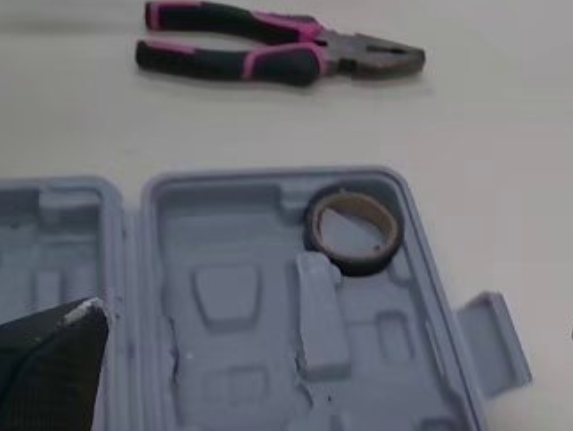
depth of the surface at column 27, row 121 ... 35 cm
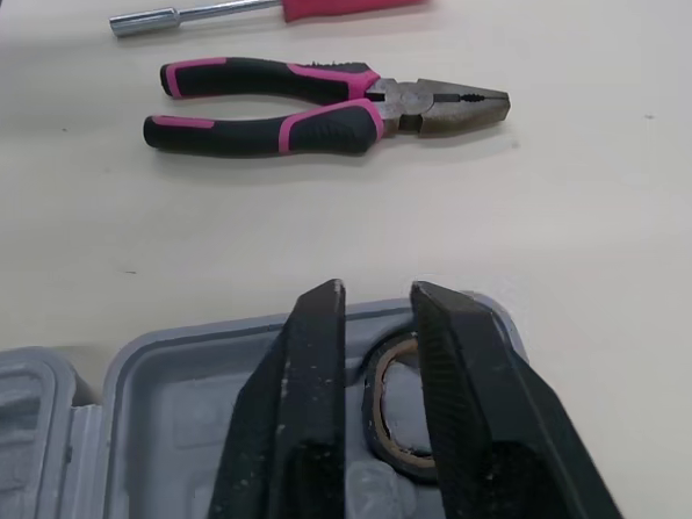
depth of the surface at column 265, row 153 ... 19 cm
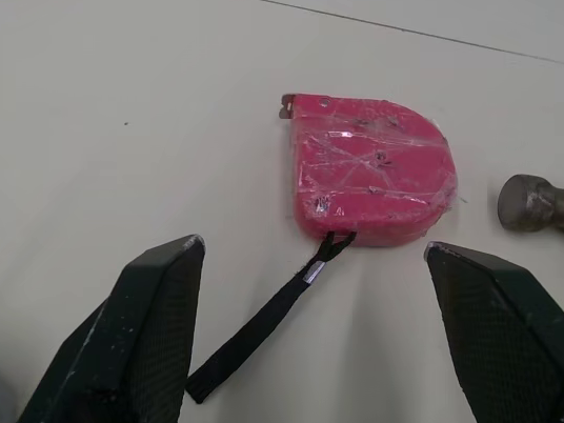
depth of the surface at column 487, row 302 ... 7 cm
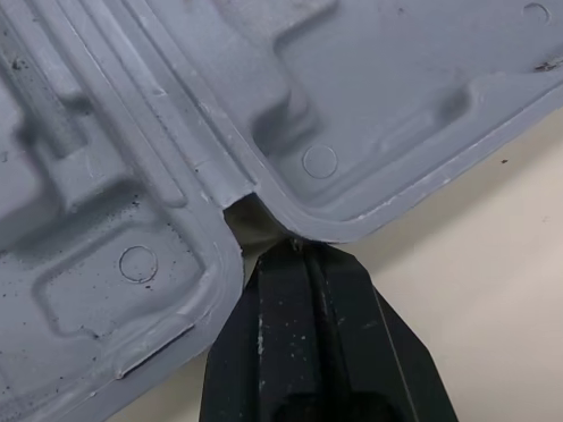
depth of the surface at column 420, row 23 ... 12 cm
